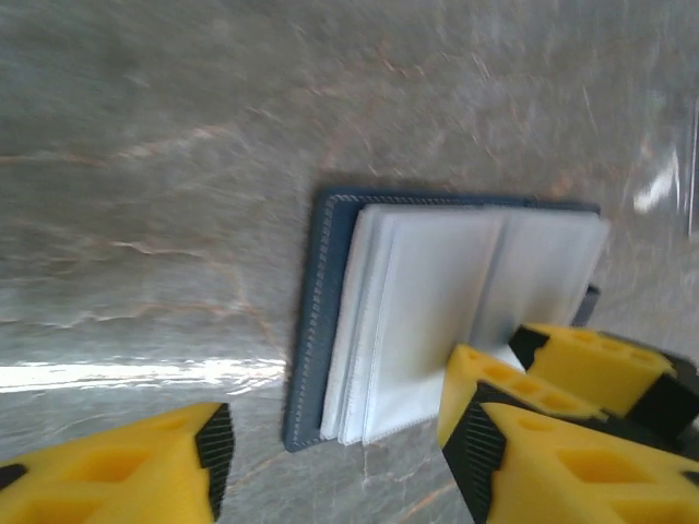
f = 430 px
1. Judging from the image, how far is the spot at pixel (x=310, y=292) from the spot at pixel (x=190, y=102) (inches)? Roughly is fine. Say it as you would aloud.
three inches
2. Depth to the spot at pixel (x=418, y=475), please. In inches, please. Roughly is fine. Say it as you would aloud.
nine inches
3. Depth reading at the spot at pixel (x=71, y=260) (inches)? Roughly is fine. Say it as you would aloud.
four inches
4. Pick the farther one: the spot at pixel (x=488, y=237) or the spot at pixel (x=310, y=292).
the spot at pixel (x=488, y=237)
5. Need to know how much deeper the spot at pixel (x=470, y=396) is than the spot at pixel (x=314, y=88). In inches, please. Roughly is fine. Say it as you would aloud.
one inch
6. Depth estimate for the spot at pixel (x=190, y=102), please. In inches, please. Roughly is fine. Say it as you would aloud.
four inches
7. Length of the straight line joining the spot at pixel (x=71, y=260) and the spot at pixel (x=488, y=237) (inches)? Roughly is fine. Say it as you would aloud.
six inches
